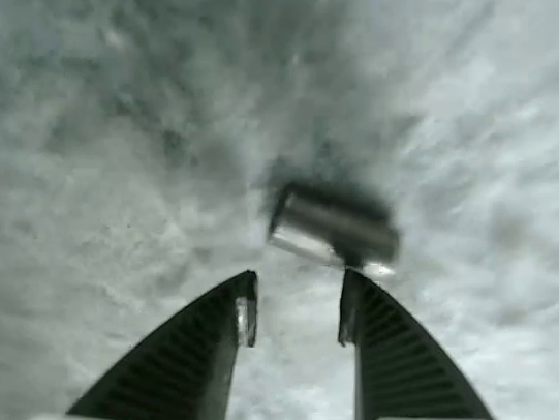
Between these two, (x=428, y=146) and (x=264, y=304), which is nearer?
(x=428, y=146)

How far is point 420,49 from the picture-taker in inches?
4.55

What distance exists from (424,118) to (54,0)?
98mm

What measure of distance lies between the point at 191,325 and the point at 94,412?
0.099ft

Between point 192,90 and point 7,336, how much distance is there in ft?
0.34

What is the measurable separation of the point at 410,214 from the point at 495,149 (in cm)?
2.9

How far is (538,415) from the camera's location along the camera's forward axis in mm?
161

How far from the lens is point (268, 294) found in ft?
0.48

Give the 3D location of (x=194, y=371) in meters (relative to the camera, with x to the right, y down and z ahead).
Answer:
(-0.017, 0.032, 0.094)

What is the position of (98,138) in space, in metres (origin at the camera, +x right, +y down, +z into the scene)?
(-0.049, -0.020, 0.129)

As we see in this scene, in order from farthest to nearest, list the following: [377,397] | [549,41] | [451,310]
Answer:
[451,310] → [549,41] → [377,397]

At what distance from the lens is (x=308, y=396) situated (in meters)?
0.16

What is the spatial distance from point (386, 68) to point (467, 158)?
3.4cm

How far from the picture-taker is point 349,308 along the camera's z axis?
0.12m

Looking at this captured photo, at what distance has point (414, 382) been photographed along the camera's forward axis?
0.09 metres

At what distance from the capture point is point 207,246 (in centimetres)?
14.1

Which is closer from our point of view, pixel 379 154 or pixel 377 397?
pixel 377 397

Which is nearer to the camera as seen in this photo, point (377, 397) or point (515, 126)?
point (377, 397)

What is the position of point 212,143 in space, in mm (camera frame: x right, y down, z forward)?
(-18, -18, 128)

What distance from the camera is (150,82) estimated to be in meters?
0.12

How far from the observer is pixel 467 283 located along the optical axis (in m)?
0.14

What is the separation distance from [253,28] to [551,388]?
15.0 cm

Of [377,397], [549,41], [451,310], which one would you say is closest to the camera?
[377,397]
